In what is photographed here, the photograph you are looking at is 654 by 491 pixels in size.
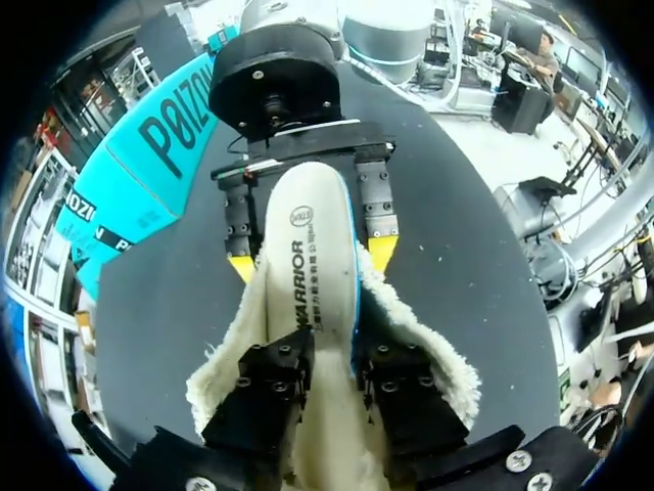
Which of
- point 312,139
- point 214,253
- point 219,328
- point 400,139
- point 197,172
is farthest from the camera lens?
point 197,172

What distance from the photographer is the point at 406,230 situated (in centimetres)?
17.8

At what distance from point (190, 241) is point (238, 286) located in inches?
3.94

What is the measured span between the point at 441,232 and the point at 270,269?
143 mm

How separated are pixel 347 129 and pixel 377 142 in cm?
2.1

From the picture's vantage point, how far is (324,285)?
119 mm

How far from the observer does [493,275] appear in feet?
0.490

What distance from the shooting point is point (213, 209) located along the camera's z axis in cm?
22.6

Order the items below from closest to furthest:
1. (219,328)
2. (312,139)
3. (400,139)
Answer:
(312,139) → (219,328) → (400,139)

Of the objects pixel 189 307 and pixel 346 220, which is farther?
pixel 189 307

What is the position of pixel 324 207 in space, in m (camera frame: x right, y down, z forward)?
(-0.007, -0.028, 0.128)

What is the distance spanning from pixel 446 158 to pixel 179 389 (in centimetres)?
38.5

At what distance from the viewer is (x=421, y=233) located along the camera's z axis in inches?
6.89

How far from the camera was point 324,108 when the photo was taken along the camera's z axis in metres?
0.110

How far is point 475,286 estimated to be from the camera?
0.149m

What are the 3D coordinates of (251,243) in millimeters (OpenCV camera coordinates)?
(-59, -7, 142)

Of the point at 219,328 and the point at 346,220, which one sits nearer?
the point at 346,220

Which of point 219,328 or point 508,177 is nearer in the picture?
point 219,328

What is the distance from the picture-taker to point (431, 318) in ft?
0.478

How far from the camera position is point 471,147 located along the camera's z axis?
1.187 metres

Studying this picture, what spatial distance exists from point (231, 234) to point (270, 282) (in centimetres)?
4.7

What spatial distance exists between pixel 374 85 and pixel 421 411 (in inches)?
17.56

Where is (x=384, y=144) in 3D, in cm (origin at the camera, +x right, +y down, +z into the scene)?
(3.0, -6.9, 12.2)
